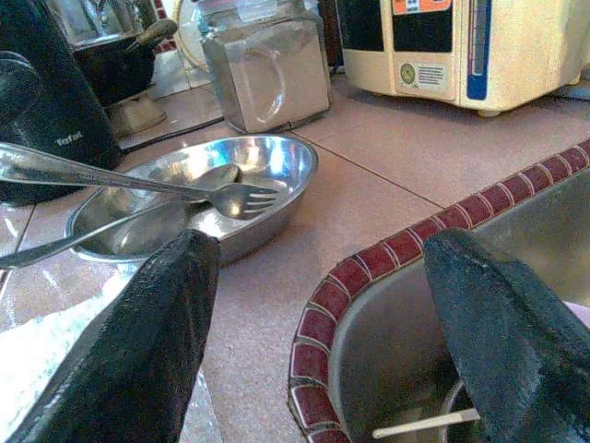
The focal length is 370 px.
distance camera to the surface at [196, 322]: 81 mm
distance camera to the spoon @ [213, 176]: 313 mm
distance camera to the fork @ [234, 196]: 260 mm
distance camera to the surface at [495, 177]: 252 mm
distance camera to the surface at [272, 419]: 138 mm
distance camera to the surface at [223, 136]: 456 mm
